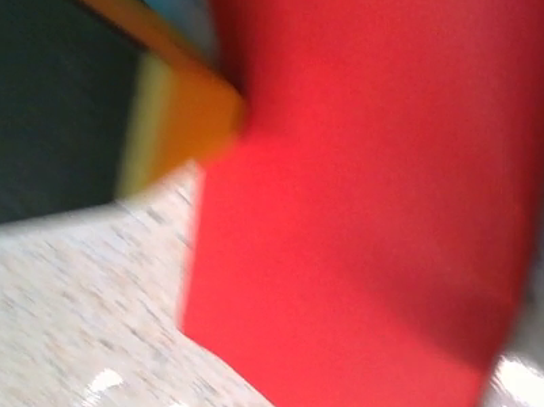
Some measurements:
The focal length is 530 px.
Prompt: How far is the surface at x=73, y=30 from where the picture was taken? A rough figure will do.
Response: 10 centimetres

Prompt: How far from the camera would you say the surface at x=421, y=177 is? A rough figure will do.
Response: 12 centimetres

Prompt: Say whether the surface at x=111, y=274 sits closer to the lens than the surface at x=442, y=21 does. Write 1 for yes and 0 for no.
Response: 0

